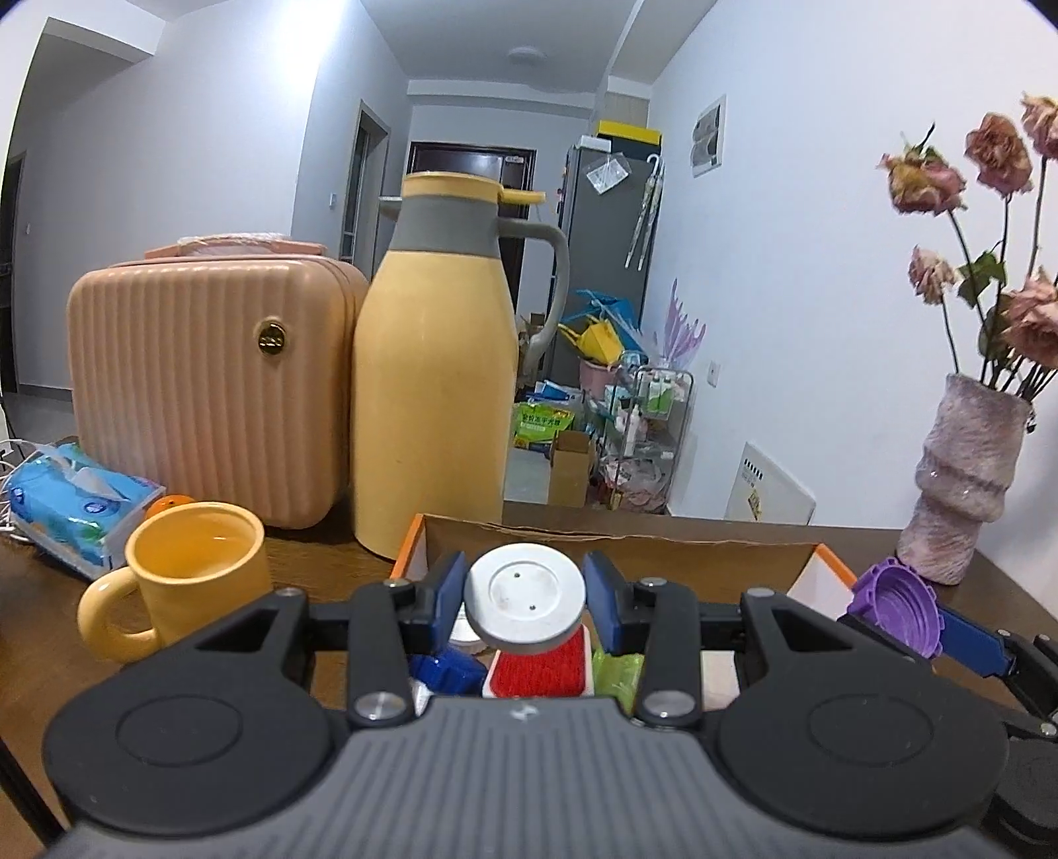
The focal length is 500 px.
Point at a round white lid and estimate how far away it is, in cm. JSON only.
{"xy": [523, 592], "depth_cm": 13.9}
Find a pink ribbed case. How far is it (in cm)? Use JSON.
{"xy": [182, 401], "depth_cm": 34.7}
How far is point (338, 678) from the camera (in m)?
0.27
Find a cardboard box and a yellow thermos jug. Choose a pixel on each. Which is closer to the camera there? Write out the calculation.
Cardboard box: at (570, 448), depth ≈ 214.4 cm
Yellow thermos jug: at (435, 344), depth ≈ 35.3 cm
Comparison: 35.3 < 214.4
Answer: yellow thermos jug
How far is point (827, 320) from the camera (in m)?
1.06
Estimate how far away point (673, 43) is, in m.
2.17
